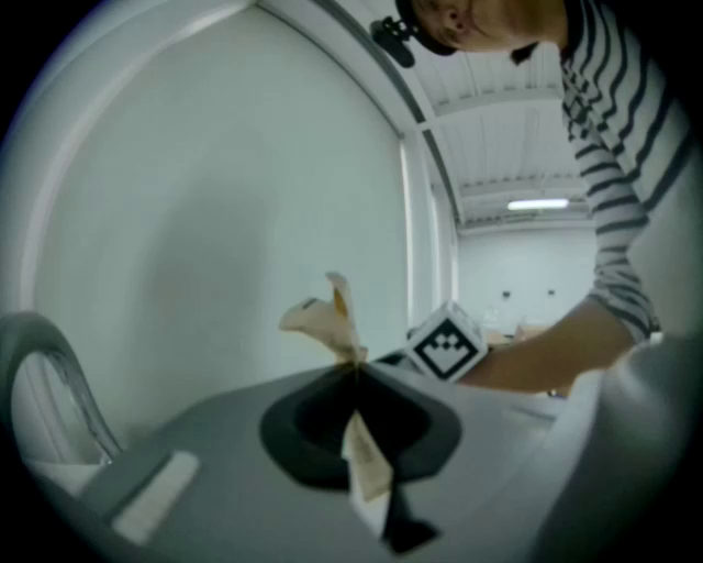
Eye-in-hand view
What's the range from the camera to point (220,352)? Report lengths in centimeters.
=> 27.1cm
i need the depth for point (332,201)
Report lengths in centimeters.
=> 55.8cm
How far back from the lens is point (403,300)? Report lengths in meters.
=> 1.060m
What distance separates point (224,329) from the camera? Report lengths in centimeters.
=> 28.4cm
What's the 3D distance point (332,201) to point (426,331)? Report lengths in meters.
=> 0.541m
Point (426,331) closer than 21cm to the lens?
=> Yes
